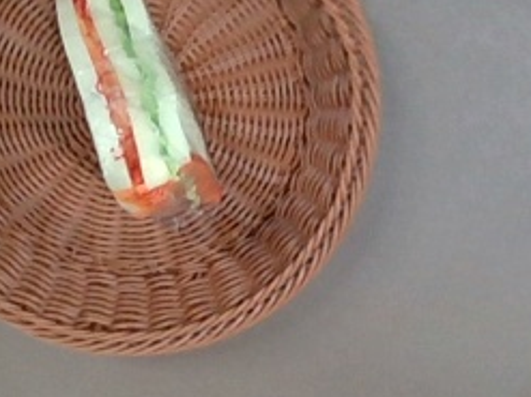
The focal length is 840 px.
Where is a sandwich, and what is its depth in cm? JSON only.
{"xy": [147, 138], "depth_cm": 41.7}
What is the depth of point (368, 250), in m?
0.545
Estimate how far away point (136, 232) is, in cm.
53.9
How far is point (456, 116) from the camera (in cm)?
52.0
